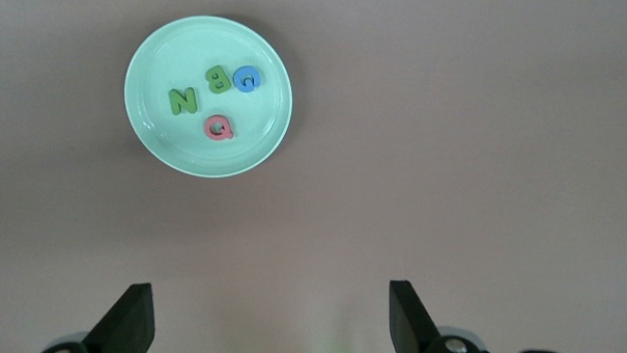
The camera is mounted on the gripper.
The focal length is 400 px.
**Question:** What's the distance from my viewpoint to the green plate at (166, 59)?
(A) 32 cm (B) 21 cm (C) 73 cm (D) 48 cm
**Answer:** D

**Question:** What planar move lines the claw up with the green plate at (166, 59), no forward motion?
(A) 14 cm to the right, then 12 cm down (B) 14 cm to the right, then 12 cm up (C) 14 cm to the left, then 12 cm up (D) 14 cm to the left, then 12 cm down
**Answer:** C

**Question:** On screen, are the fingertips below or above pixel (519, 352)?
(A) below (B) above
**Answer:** B

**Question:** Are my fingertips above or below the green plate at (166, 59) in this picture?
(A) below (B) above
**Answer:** A

